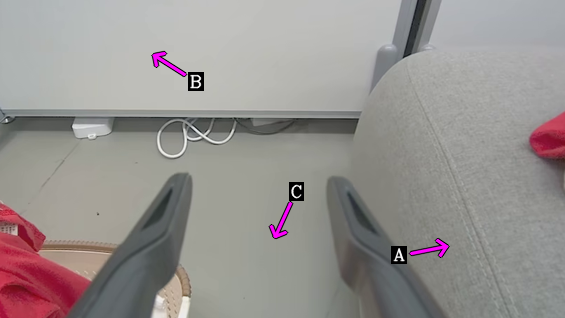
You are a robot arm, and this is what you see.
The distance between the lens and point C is 63.6 cm.
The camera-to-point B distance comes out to 72.8 cm.
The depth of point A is 24.7 cm.
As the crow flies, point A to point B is 68.6 cm.
